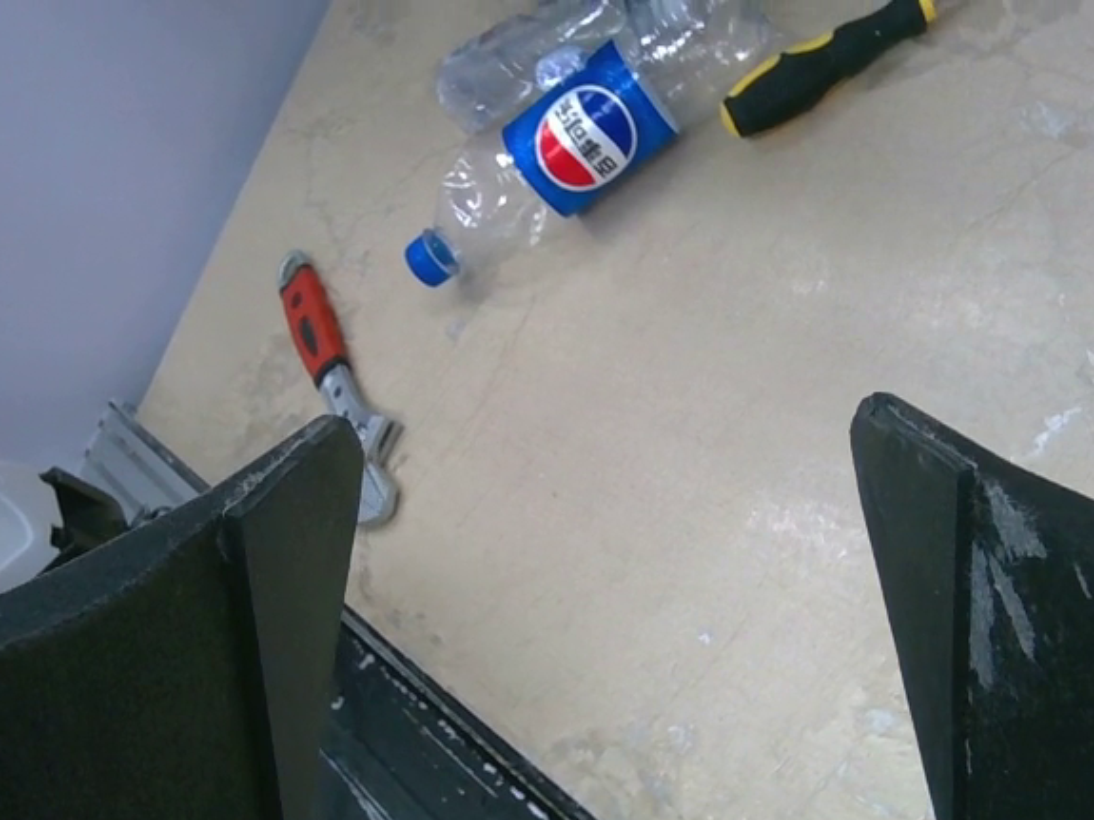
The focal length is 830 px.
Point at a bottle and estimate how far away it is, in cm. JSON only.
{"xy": [533, 170], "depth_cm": 43.2}
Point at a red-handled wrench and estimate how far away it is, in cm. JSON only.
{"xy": [311, 314], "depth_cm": 56.9}
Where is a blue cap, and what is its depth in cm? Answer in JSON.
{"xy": [427, 255], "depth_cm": 47.6}
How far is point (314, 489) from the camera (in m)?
0.12
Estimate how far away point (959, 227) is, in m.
0.35
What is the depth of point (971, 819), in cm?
10.3
